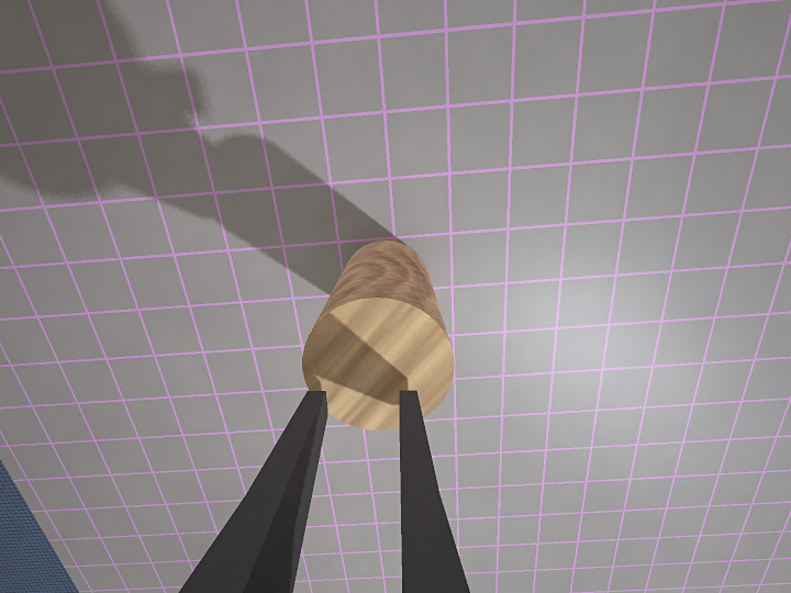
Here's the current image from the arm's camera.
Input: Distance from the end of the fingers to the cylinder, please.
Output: Roughly 1.9 cm.
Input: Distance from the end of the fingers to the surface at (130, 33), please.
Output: Roughly 16.6 cm.
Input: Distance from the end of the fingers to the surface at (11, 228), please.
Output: Roughly 19.0 cm.
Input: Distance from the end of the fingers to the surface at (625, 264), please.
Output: Roughly 14.4 cm.
